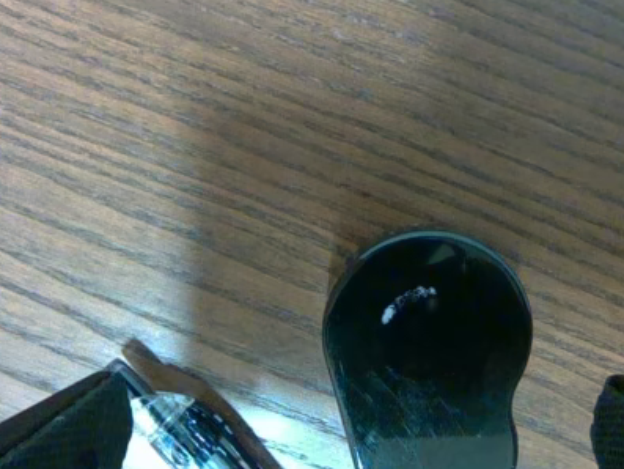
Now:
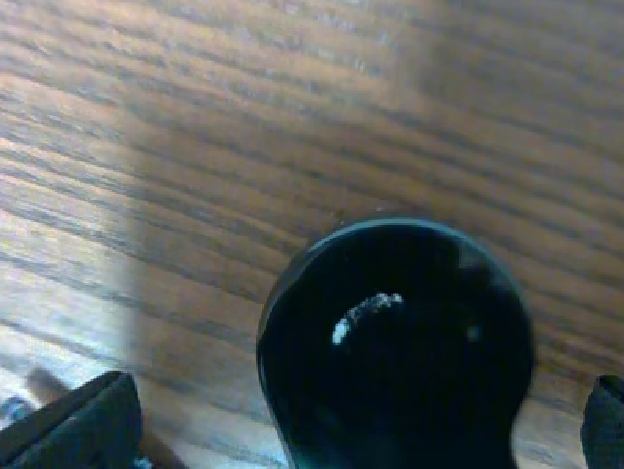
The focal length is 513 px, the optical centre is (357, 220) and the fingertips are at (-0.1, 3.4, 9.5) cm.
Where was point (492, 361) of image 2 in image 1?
[499, 344]
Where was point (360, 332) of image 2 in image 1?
[403, 315]
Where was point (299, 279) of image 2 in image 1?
[353, 276]
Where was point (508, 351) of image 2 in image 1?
[512, 338]
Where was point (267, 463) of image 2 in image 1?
[314, 422]
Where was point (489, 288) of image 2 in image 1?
[502, 288]
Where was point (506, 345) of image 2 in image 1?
[511, 333]
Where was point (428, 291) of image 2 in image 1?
[454, 288]
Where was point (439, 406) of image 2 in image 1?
[458, 376]
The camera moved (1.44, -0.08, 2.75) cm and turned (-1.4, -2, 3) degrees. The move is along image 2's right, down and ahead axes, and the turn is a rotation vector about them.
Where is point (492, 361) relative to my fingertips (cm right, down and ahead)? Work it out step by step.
Same point in image 1: (499, 344)
Lens distortion: small
Without the rotation = (499, 344) rotated by (1.4, 2, -3) degrees = (524, 324)
Shift in y = 324 - 361 = -37 px
Pixels from centre = 324 - 220 = 104 px
Depth = (focal length · move down - pixels from centre · move ahead) / shift = (513 · (-0.08) - 104 · 2.75) / (-37) = (-41.04 - 286) / (-37) = -327.04 / (-37) = 8.8 cm
Right of the camera = (x - centre x) · depth / focal length = (492 - 357) · 8.8 / 513 = 2.3 cm
Down from the camera = (y - centre y) · depth / focal length = (361 - 220) · 8.8 / 513 = 2.4 cm
From the fingertips = (right, down, depth) - fingertips = (2.3, 2.4, 8.8) - (-0.1, 3.4, 9.5) = (2.4, -1.0, -0.7) cm
If I closed now, would that point be between the fingertips? maybe
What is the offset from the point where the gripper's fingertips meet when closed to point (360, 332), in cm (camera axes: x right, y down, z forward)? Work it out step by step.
Same point in image 1: (403, 315)
Lens distortion: small
Without the rotation = (403, 315) rotated by (1.4, 2, -3) degrees = (425, 299)
Shift in x = 425 - 360 = 65 px
Pixels from centre = 425 - 357 = 68 px
Depth = (focal length · move right - pixels from centre · move ahead) / shift = (513 · 1.44 - 68 · 2.75) / 65 = (738.72 - 187) / 65 = 551.72 / 65 = 8.5 cm
Right of the camera = (x - centre x) · depth / focal length = (360 - 357) · 8.5 / 513 = 0.0 cm
Down from the camera = (y - centre y) · depth / focal length = (332 - 220) · 8.5 / 513 = 1.9 cm
From the fingertips = (right, down, depth) - fingertips = (0.0, 1.9, 8.5) - (-0.1, 3.4, 9.5) = (0.1, -1.5, -1.0) cm
If I closed now, would that point be between the fingertips? no
